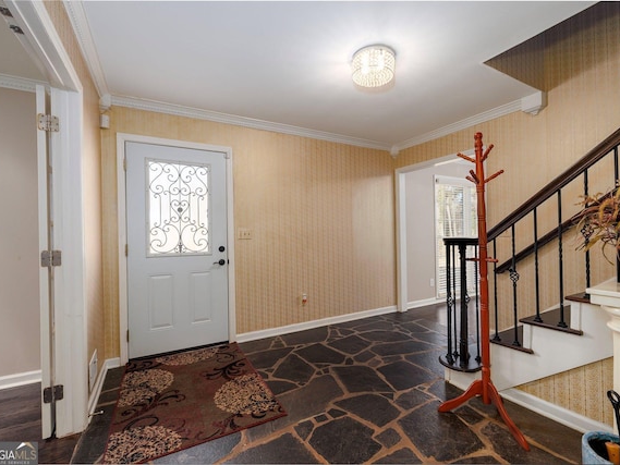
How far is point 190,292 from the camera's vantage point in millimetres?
3056

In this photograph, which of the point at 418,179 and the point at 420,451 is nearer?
the point at 420,451

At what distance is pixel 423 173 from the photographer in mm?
4802

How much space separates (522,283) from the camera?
291 cm

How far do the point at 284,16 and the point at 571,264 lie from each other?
3052 millimetres

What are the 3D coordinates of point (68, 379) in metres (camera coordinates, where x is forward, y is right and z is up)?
(1.80, -1.46, -0.89)

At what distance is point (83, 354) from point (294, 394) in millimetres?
1417

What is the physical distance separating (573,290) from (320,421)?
2464 millimetres

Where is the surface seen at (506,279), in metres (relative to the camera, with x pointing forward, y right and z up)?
(3.01, 2.06, -0.49)

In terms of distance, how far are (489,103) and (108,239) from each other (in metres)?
3.95

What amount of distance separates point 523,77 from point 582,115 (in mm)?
609

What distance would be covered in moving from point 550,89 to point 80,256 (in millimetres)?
4037

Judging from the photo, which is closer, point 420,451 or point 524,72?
point 420,451

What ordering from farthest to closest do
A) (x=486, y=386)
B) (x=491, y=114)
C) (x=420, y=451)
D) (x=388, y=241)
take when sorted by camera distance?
(x=388, y=241)
(x=491, y=114)
(x=486, y=386)
(x=420, y=451)

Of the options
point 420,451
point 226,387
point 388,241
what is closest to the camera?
point 420,451

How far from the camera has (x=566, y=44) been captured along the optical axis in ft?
8.26

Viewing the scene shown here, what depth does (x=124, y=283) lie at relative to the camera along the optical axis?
2.80m

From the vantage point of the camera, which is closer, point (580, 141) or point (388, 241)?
point (580, 141)

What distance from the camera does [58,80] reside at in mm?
1712

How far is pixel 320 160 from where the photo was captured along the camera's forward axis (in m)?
3.78

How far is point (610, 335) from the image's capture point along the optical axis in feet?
5.04

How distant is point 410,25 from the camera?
6.03 feet

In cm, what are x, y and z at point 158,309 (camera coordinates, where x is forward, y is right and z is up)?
(293, -150, -77)
